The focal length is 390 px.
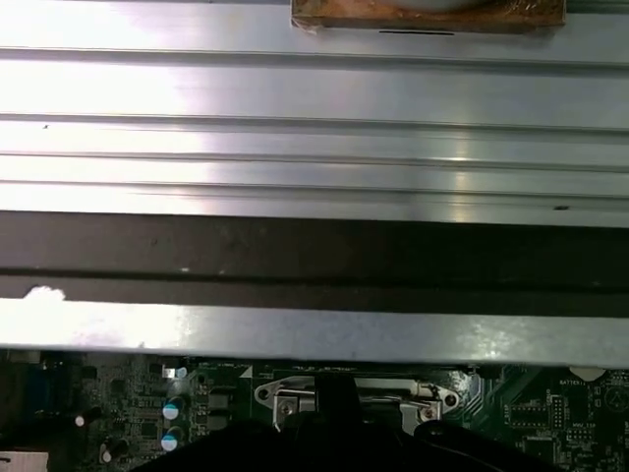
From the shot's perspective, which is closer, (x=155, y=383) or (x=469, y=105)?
(x=155, y=383)

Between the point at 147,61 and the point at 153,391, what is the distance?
0.617 feet

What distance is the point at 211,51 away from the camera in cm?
23.1

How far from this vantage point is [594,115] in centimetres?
23.1

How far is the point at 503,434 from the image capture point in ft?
0.64

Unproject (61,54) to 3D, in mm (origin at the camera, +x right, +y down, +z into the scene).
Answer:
(-151, -112, 232)

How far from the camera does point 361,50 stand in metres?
0.23

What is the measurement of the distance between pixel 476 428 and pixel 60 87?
0.30 metres

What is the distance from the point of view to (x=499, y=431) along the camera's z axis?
195 millimetres

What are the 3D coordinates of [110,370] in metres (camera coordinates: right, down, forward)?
(-0.104, 0.067, 0.198)

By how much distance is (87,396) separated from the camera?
7.78 inches

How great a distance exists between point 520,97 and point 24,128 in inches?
11.69

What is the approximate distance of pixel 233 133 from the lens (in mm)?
232

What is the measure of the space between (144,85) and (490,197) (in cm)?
21.7

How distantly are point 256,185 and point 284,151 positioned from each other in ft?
0.09

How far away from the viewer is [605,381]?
196 millimetres

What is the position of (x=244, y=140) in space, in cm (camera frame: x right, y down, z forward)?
(-4.1, -5.9, 23.2)

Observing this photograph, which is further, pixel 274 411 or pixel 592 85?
pixel 592 85

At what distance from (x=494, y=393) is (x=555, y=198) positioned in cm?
12.2

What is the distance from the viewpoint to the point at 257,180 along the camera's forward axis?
0.765ft

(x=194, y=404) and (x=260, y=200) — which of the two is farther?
(x=260, y=200)
